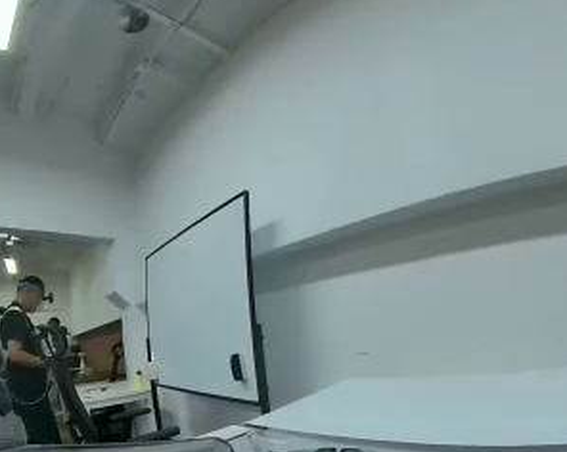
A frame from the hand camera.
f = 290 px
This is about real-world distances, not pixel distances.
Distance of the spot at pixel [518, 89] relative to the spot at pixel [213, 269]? 137.5 cm
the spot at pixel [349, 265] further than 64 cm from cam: yes
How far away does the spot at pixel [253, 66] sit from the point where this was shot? 184.5 cm
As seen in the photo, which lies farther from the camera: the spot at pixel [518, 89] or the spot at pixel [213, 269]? the spot at pixel [213, 269]
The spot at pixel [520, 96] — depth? 71.0 cm
